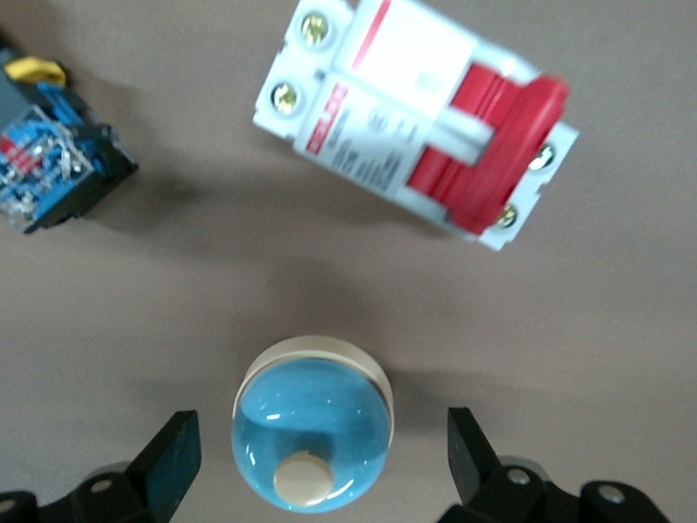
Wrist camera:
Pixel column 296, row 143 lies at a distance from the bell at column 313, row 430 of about 3.8 in.
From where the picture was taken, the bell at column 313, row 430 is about 5.6 in away.
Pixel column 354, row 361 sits 6.2 in from the camera.
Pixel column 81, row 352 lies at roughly 6.8 in from the camera.
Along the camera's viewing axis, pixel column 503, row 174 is 3.1 in out.
